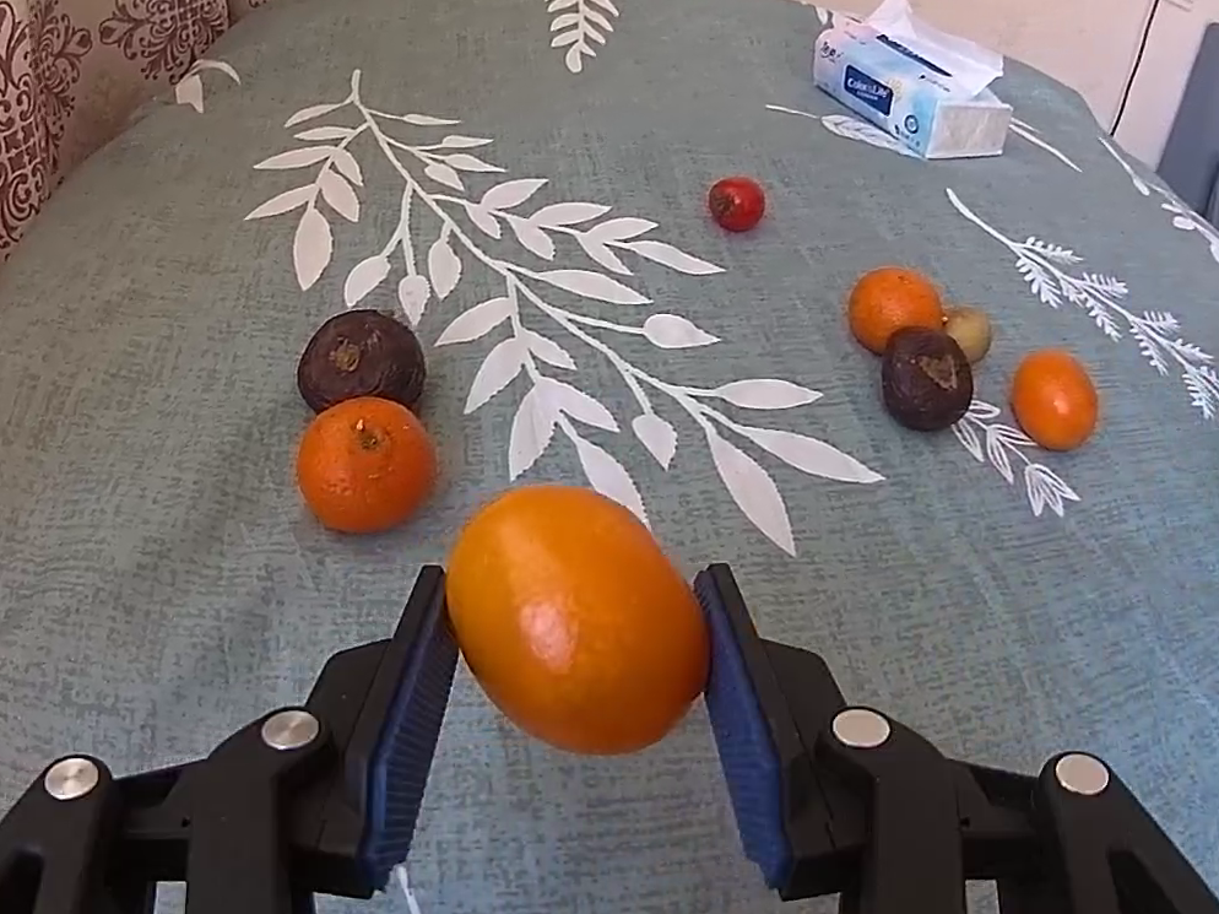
> If you set aside whichever of the tissue pack and the small greenish-brown fruit at pixel 966,328 is farther from the camera, is the tissue pack what remains?
No.
> If someone claimed the orange at pixel 579,626 is larger than the tissue pack, would they be in error?
Yes.
> Suppose a gap were cut just big enough for the tissue pack to drop through. Could the orange at pixel 579,626 be dropped through it?
Yes.
> Suppose the dark fruit at pixel 361,355 is rotated so it points at the tissue pack. Does it then point right or left in the camera's view?
Right.
> Which image half, left or right, should the arm drop a lid in so it is on the other side from the dark fruit at pixel 361,355?
Right.
> From the camera's view, to catch the orange at pixel 579,626 before it topples sideways into the small greenish-brown fruit at pixel 966,328, put the support on its right or left side?
Right.
